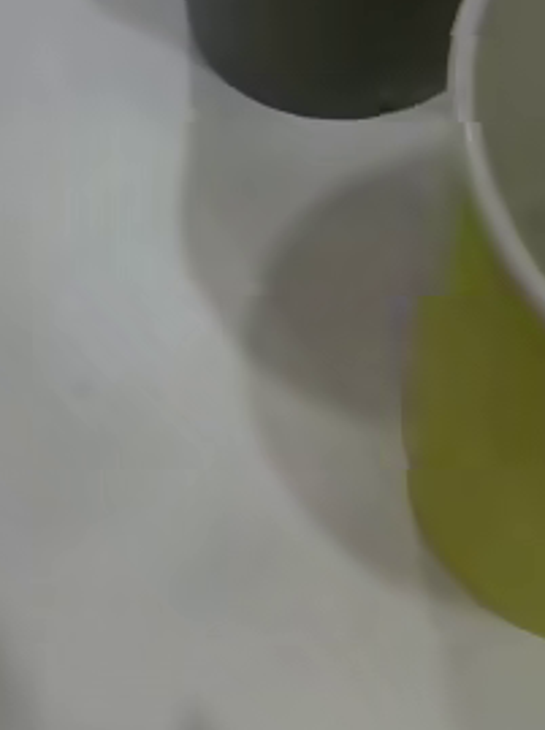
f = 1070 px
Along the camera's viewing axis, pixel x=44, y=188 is 51.5 cm out.
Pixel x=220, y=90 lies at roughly 54.8 cm from the camera.
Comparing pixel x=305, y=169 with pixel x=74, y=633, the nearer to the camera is pixel x=74, y=633.
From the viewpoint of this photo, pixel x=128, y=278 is 49.4 cm away.
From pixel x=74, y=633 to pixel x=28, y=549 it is 4.1 cm.
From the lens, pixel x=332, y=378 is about 47.6 cm away.
